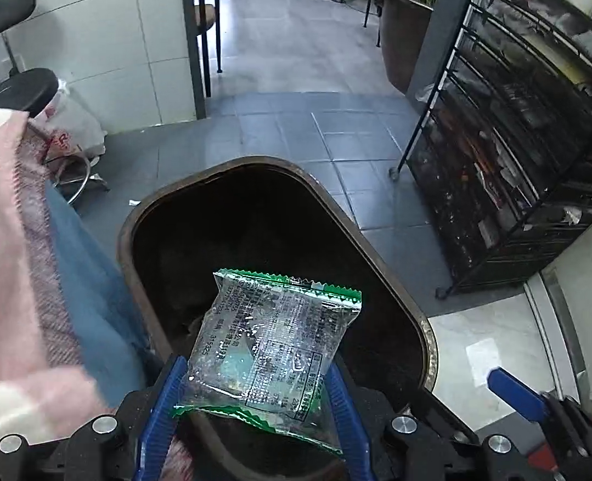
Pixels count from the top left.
Q1. Does the spot at pixel x=511, y=184 lie farther from the camera than the spot at pixel x=77, y=319?
A1. Yes

Q2. what is distance of the spot at pixel x=361, y=407 to the camera
A2. The spot at pixel x=361, y=407 sits about 8.3 centimeters away.

Q3. What's the as-the-crow-flies distance from the spot at pixel x=511, y=184 to the spot at pixel x=77, y=319?
A3. Straight line: 79.6 centimeters.

Q4. How far away from the viewer does the spot at pixel x=519, y=328 sit?
A4. Close to 87.8 centimeters.

Q5. how far away is the spot at pixel x=273, y=339 from the camera in this shot
A5. Close to 11.4 centimeters.

Q6. Need depth of the spot at pixel x=203, y=182 from the camera.
A6. Estimated at 33.6 centimeters.

Q7. Guess how far the spot at pixel x=210, y=148 is from the lens.
A7. 113.3 centimeters or so.

